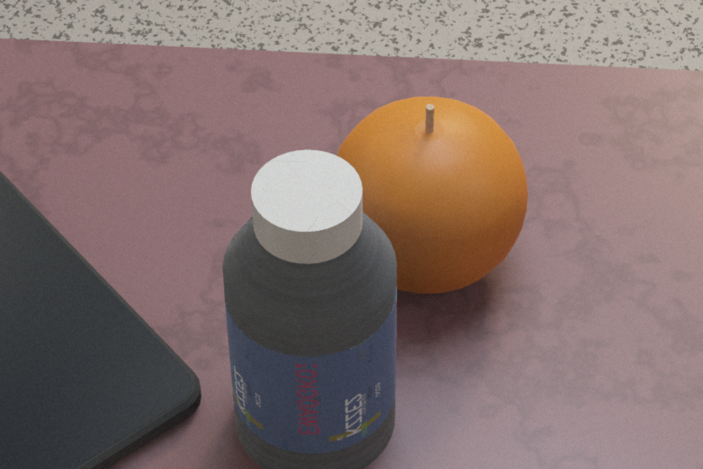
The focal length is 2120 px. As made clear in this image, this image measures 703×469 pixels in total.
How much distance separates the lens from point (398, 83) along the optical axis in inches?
29.30

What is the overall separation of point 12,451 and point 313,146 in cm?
15.9

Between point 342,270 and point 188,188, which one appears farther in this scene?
point 188,188

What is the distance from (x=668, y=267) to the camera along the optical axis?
2.253 feet

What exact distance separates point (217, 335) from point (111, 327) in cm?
3.3

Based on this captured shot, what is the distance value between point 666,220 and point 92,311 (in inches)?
7.50

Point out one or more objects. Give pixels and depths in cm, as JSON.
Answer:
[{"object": "bottle", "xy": [311, 319], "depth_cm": 57.8}]

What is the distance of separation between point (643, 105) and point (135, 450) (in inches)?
8.72

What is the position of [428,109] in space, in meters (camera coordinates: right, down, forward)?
(0.023, -0.038, 0.640)

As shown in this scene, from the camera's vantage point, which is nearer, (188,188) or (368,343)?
(368,343)

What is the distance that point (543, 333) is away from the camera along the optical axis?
669 mm

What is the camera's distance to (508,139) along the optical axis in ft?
2.171

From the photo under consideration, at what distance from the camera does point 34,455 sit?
0.630 meters

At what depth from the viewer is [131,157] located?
722 millimetres

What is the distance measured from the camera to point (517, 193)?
2.144 ft

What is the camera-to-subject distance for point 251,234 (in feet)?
1.912

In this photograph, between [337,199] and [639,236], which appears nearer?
[337,199]

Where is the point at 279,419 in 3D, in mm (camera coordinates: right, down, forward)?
(-21, 53, 612)
